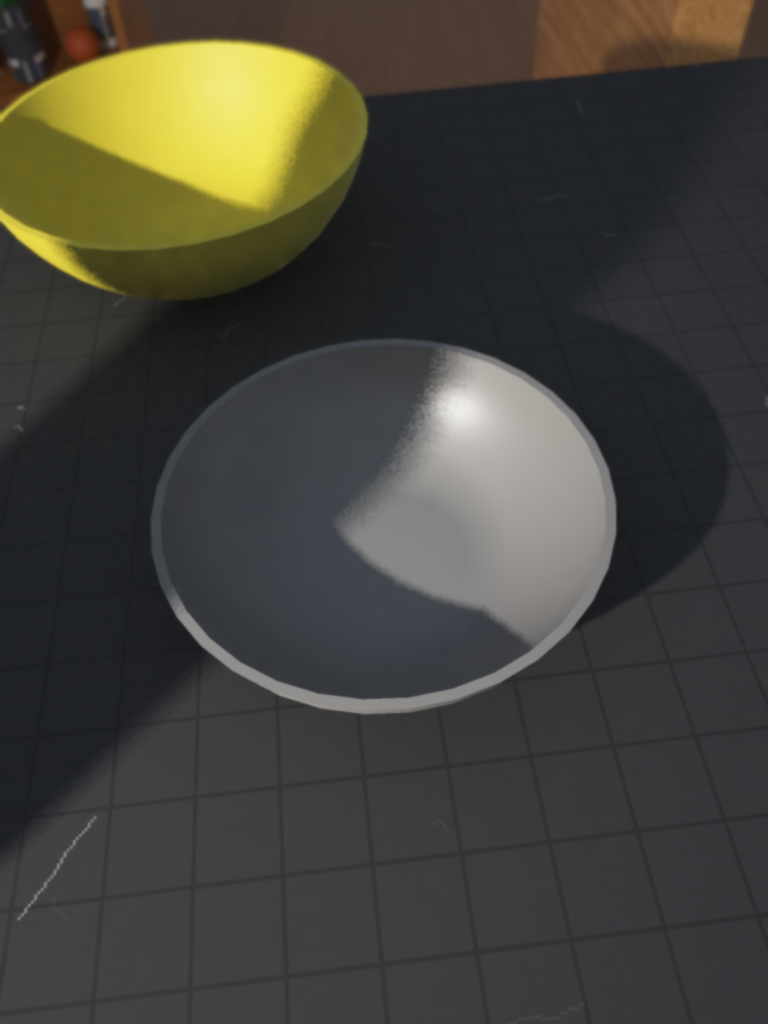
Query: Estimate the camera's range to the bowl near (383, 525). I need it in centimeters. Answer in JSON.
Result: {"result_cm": 29.3}
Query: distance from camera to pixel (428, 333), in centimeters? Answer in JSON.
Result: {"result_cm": 35.7}
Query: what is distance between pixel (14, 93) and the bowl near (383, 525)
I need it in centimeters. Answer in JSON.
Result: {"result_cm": 167.3}
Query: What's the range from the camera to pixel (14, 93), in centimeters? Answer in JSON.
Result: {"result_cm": 159.0}
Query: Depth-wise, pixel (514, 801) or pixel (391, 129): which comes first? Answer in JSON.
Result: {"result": "pixel (514, 801)"}
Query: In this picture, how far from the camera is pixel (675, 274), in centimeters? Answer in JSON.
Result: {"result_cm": 37.3}
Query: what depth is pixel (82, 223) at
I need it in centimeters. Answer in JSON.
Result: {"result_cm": 39.4}
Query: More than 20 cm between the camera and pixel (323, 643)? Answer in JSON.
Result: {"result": true}
